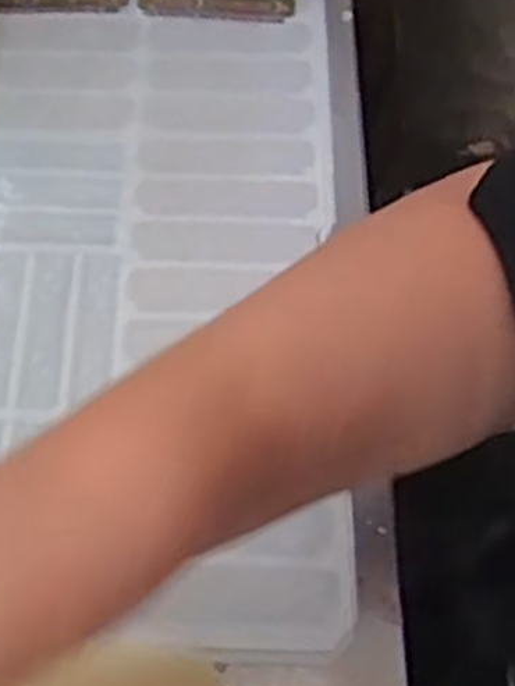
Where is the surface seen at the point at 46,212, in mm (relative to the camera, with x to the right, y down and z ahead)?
(-110, -68, 516)

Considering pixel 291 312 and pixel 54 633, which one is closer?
pixel 54 633

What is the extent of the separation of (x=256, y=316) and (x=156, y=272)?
0.207 meters

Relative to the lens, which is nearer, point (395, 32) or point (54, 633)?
point (54, 633)

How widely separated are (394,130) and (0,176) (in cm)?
41.9

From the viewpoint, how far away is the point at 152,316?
493 mm

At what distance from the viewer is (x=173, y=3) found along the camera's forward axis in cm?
58.8

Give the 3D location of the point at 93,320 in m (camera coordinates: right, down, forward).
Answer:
(-0.080, -0.011, 0.492)

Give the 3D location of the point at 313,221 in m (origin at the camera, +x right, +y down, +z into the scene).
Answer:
(0.029, -0.063, 0.521)

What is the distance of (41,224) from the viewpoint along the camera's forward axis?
1.677ft

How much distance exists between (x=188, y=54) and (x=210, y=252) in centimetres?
13.4

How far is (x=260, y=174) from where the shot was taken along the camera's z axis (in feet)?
1.738

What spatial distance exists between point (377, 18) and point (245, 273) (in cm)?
49.3

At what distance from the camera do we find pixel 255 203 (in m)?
0.520

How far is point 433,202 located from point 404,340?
68 millimetres

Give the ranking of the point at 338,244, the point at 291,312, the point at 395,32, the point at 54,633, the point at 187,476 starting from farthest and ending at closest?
the point at 395,32 → the point at 338,244 → the point at 291,312 → the point at 187,476 → the point at 54,633

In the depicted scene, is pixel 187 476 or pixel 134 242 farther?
pixel 134 242

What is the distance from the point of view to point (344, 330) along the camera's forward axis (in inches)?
12.02

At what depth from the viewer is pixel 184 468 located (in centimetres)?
24.6

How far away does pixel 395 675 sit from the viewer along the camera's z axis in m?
0.429

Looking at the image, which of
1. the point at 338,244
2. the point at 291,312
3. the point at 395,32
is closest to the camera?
the point at 291,312

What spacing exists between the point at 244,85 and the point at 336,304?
285 millimetres

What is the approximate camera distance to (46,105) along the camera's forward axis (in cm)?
55.4
